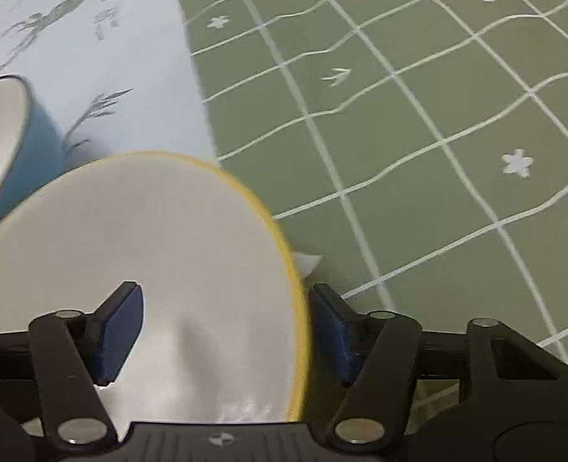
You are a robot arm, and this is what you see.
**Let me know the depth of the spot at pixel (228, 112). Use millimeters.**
250mm

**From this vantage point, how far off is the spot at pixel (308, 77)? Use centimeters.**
24.4cm

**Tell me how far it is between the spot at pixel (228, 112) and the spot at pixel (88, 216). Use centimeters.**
11.3cm

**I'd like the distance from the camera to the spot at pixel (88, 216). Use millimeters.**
164mm

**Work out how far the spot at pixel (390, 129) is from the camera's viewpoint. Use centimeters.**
20.7cm

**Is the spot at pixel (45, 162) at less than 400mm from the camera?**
yes

